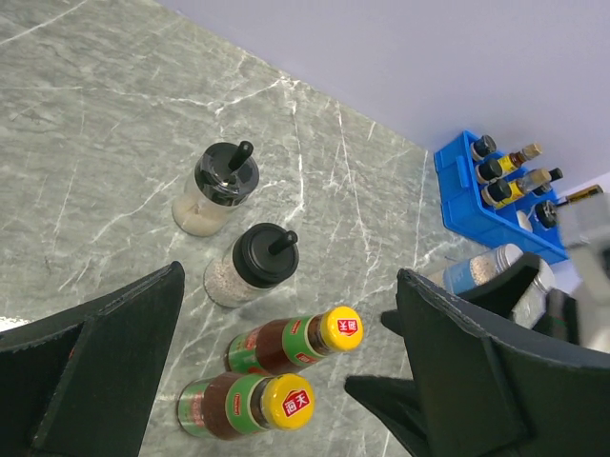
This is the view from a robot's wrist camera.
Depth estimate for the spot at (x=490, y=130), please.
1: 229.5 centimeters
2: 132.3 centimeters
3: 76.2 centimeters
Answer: 3: 76.2 centimeters
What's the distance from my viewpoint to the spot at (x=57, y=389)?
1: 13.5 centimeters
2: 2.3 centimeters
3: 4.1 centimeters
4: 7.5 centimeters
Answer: 4: 7.5 centimeters
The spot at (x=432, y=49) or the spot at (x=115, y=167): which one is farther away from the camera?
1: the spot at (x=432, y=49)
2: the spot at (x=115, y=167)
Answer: 1: the spot at (x=432, y=49)
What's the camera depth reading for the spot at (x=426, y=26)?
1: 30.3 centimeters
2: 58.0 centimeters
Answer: 2: 58.0 centimeters
